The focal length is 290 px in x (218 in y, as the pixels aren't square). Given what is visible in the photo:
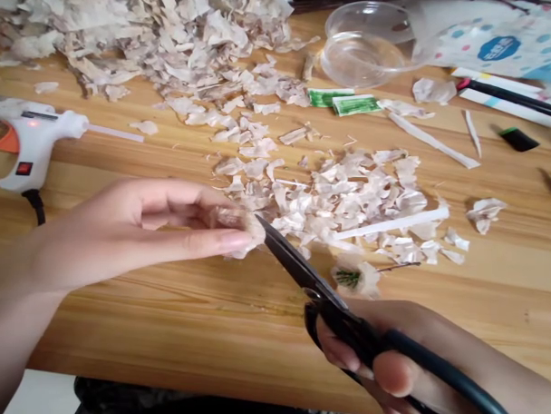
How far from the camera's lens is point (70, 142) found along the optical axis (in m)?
0.23

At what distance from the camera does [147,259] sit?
119 millimetres

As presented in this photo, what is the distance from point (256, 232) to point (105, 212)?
7.4cm

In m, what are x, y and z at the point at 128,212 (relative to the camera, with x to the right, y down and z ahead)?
(-0.072, 0.003, 0.131)

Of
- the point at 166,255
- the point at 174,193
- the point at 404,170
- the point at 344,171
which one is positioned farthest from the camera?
the point at 404,170

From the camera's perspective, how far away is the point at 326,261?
0.28 m

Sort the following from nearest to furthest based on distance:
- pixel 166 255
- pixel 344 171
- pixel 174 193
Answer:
pixel 166 255 < pixel 174 193 < pixel 344 171

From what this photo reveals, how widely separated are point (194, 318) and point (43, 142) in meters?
0.23

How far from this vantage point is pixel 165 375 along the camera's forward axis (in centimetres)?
21.9

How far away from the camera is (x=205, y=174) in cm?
26.4

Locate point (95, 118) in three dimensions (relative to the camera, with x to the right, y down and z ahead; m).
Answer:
(-0.176, -0.115, 0.247)

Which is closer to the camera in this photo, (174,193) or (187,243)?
(187,243)

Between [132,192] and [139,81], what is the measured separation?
0.732ft

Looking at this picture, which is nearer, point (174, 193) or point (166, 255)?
point (166, 255)

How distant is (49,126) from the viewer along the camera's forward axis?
213mm

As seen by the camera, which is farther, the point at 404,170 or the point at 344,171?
the point at 404,170

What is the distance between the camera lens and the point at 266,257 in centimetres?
26.4

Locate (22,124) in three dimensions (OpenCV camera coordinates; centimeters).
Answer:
(-21.7, -9.4, 20.7)

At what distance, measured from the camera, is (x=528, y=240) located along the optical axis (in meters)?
0.35

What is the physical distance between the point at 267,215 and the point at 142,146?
148 millimetres

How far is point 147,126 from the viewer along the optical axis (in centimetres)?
25.9

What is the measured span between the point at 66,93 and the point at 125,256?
26.2 centimetres

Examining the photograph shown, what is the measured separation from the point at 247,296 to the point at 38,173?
0.23 m
